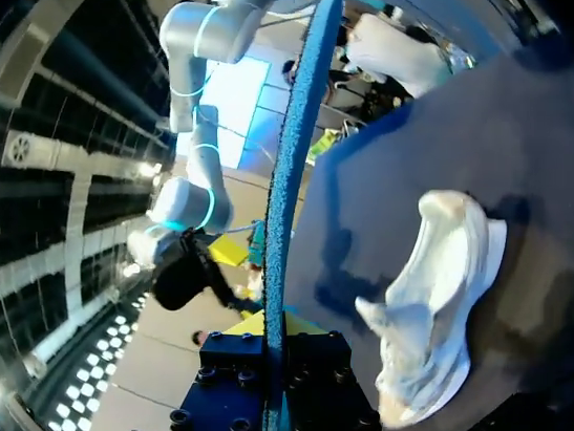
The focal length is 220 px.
The nearer to the camera, of the spot at (104,297) and the spot at (198,409), is the spot at (198,409).
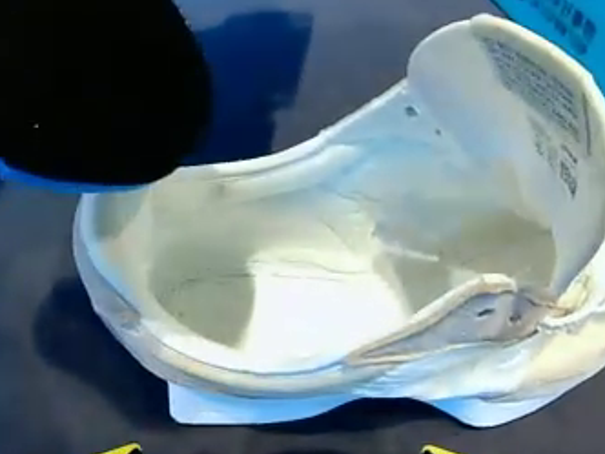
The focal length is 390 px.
The nearer to the camera, of the spot at (387,84) and the spot at (447,121), is the spot at (447,121).
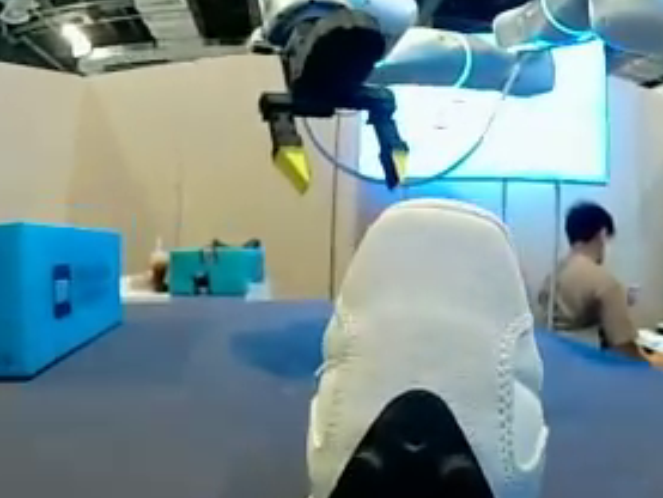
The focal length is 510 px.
The nearer to the camera, of the spot at (534,154) and the spot at (532,204), is the spot at (534,154).
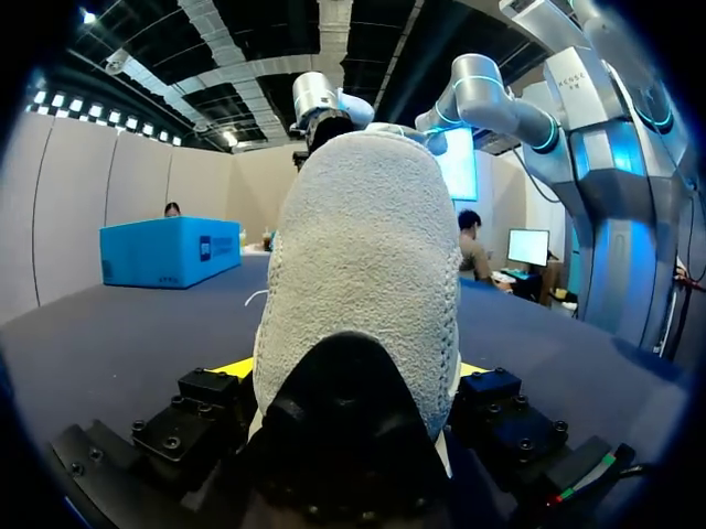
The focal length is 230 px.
The nearer to the camera, of the spot at (386,105) and the spot at (500,224), is the spot at (500,224).
